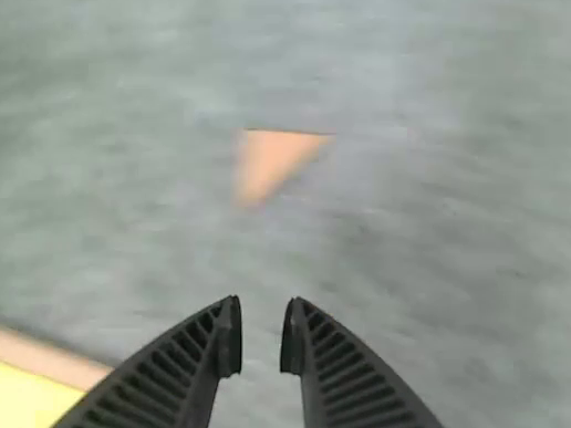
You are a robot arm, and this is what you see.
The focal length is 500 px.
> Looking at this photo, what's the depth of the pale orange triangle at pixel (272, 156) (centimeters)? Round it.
22
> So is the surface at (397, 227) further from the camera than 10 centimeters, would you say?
yes
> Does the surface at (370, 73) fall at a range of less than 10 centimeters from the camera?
no
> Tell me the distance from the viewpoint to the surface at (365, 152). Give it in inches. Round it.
9
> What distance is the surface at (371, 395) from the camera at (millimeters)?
93
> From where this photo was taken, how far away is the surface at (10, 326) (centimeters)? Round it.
20
